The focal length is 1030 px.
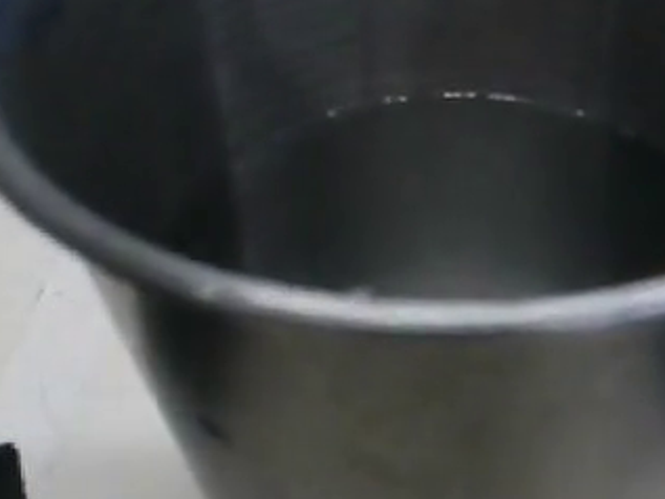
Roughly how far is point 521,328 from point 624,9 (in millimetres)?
82

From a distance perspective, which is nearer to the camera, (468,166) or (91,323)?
(468,166)

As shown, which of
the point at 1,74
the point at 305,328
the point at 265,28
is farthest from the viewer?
the point at 265,28

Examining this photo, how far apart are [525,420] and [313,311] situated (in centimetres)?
2.1

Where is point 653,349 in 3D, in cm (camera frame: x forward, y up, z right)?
(7.1, -0.7, 2.3)

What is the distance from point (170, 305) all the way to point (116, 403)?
0.514ft

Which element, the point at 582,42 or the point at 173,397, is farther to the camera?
the point at 582,42

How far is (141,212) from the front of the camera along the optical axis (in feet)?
0.405

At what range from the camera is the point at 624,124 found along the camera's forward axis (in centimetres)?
14.0

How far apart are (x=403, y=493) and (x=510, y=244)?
0.063 m

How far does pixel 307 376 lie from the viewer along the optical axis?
7.5 centimetres

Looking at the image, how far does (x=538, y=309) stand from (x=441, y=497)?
2.9 cm

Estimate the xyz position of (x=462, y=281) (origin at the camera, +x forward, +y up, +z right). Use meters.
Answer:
(0.143, -0.005, 0.018)

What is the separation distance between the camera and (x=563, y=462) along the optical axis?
0.084 m

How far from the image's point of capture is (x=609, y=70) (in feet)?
0.455

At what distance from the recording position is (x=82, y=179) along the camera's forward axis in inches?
4.31

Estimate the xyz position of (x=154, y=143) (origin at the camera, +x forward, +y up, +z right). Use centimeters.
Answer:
(12.7, 1.2, -2.1)

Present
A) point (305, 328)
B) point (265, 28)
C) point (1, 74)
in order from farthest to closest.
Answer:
point (265, 28), point (1, 74), point (305, 328)

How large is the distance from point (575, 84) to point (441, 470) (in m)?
0.076

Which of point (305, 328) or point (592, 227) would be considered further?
point (592, 227)

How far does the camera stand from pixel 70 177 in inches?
4.16

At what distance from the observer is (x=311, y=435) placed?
0.274 ft

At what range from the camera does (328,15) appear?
0.141 metres
